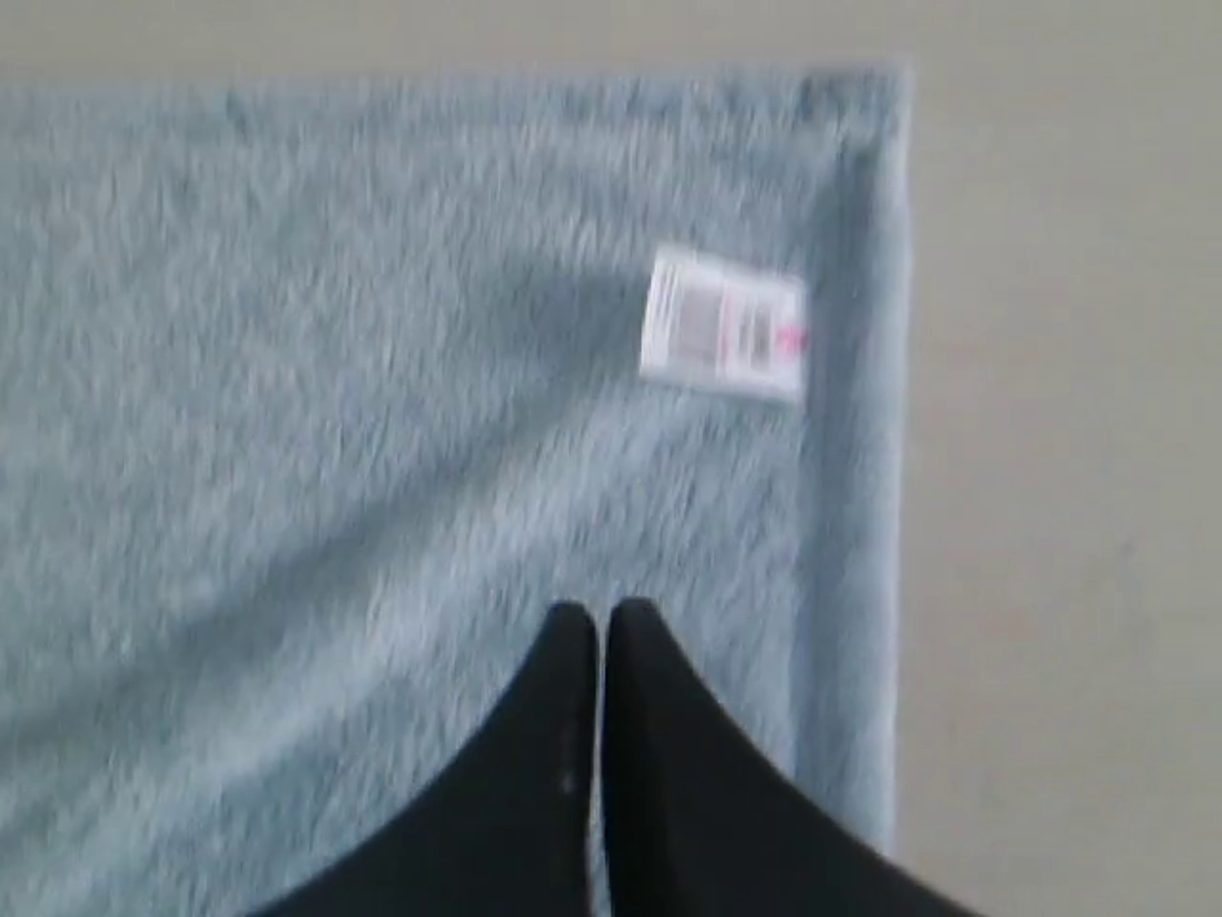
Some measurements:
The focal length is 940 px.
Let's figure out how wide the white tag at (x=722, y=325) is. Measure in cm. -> I'd estimate 4.0 cm.
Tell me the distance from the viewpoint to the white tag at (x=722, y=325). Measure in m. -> Around 0.231 m.
